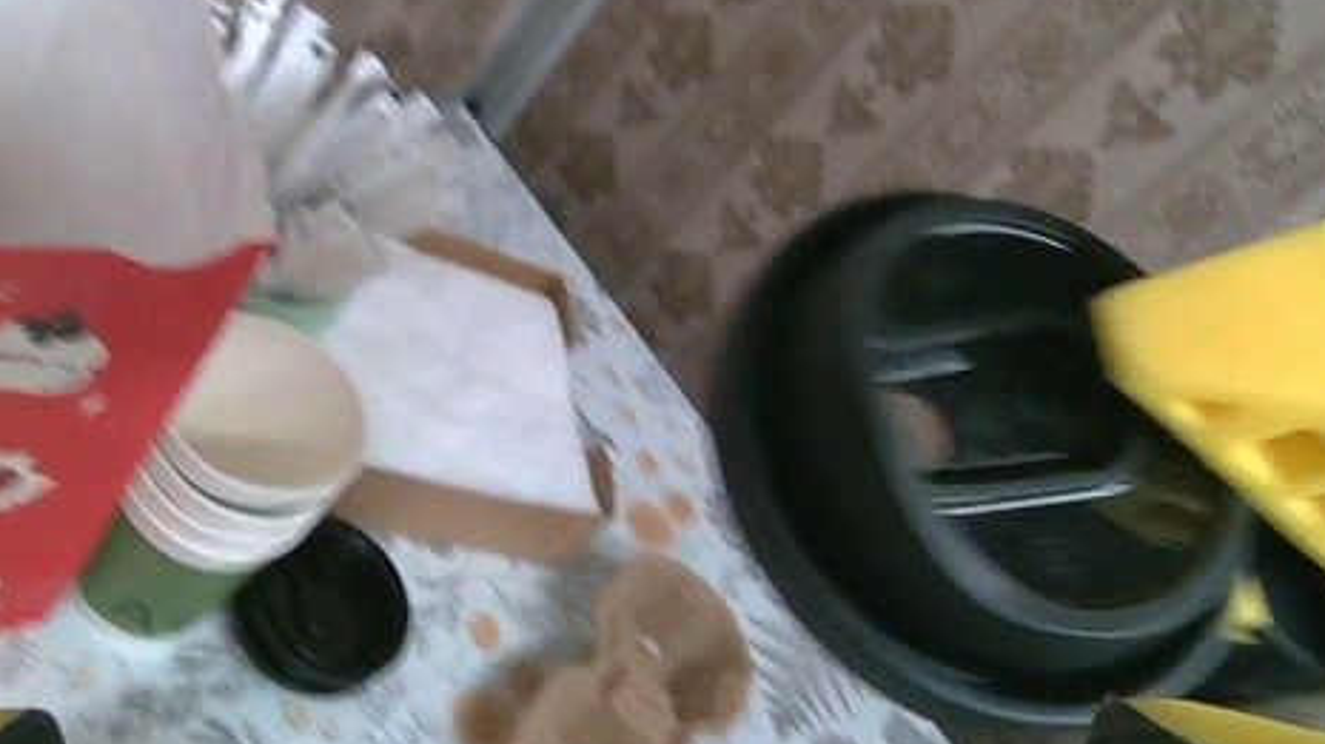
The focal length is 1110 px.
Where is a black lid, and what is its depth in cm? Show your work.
Location: (320, 620)
Endpoints: (259, 669), (391, 564)
Apparent size = sqrt((391 - 259)^2 + (669 - 564)^2) = 169 px
Physical size ≈ 8.8 cm
Depth = focal length * physical size / apparent size = 1110 * 8.8 / 169 = 57.8 cm
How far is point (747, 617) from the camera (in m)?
0.77
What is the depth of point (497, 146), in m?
1.05
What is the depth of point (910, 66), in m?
0.80
